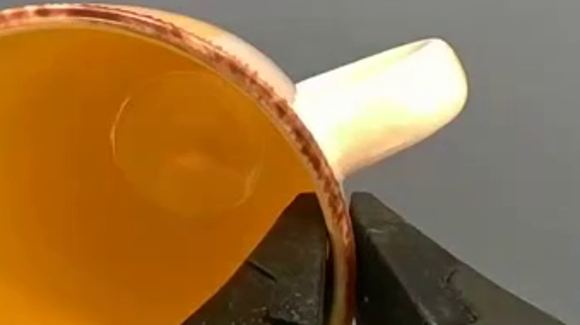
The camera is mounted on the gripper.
### whether the spot at (404, 118) is farther from the viewer than the spot at (531, 173)
a) No b) Yes
a) No

### depth from camera for the spot at (510, 53)
a) 167 millimeters b) 235 millimeters c) 331 millimeters
b) 235 millimeters

### What depth does the camera see the spot at (48, 159) at?
a) 448 millimeters b) 74 millimeters c) 135 millimeters d) 246 millimeters
c) 135 millimeters

### Which one is deeper in the image, the spot at (421, 180) or the spot at (250, 230)?
a) the spot at (421, 180) b) the spot at (250, 230)
a) the spot at (421, 180)

### Let me check the distance from the spot at (531, 173) to the spot at (48, 159).
a) 385 millimeters b) 1603 millimeters c) 189 millimeters d) 786 millimeters
c) 189 millimeters

### Guess how far the spot at (563, 173) is from the lens.
a) 154 millimeters b) 230 millimeters
b) 230 millimeters

### What distance is there between the spot at (563, 173) and the spot at (421, 180)?
a) 129 millimeters b) 284 millimeters c) 625 millimeters d) 59 millimeters
d) 59 millimeters

